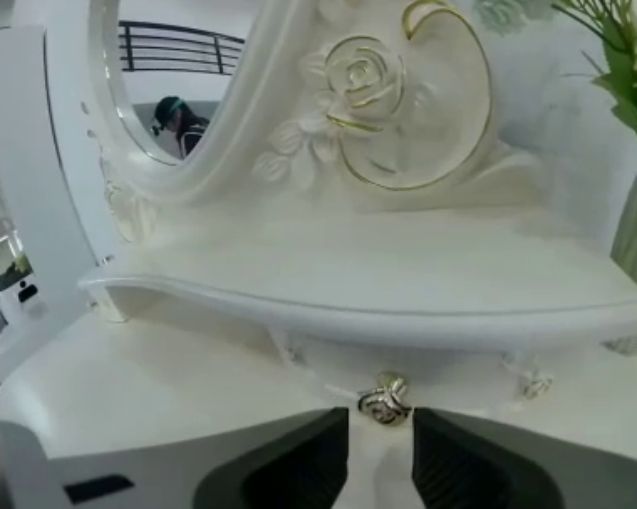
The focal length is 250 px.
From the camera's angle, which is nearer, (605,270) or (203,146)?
(605,270)

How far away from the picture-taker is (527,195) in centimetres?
13.3

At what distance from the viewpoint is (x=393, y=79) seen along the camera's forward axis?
144mm

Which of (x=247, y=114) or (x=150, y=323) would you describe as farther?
(x=150, y=323)

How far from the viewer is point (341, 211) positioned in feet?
0.71

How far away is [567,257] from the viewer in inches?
3.01

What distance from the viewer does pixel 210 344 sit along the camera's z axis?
268 millimetres

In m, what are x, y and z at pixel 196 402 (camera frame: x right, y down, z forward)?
(-0.108, 0.121, 0.191)

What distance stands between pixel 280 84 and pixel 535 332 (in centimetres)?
23.5

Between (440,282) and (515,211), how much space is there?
0.352 feet

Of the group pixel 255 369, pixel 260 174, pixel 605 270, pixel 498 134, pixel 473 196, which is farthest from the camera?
pixel 260 174

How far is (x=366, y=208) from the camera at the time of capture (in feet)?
0.66

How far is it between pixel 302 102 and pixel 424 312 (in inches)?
7.67

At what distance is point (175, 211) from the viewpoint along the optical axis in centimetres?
35.3

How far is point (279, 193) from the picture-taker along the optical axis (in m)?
0.25

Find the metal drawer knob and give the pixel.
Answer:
(381, 399)

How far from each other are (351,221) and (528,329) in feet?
0.51

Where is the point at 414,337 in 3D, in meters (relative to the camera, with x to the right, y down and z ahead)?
(0.029, 0.025, 0.070)
